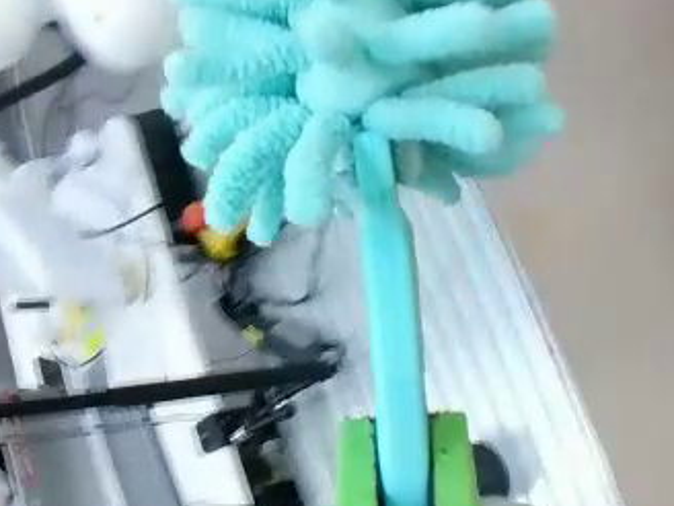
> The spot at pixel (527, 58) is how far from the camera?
14.0 centimetres.
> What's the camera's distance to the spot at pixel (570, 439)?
70.4 centimetres.
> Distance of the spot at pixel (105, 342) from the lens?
110.0 centimetres.
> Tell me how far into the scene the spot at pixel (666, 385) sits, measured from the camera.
51.5 centimetres.
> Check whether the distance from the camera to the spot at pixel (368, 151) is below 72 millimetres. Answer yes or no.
No.
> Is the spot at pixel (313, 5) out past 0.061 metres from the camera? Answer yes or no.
Yes.
